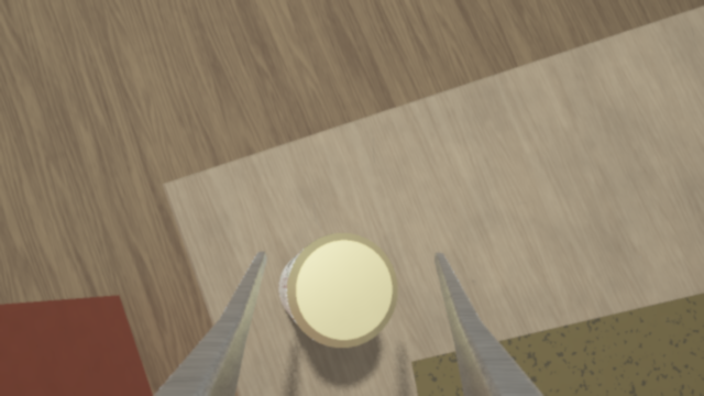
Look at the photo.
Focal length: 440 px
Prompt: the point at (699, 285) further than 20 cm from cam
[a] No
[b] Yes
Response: b

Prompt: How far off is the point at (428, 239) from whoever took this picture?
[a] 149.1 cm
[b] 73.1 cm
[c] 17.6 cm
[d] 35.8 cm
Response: d

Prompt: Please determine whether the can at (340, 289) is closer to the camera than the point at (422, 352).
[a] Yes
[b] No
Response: a

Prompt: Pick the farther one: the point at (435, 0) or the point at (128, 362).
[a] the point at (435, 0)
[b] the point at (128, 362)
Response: a

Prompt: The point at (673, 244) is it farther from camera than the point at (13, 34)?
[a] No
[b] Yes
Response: a

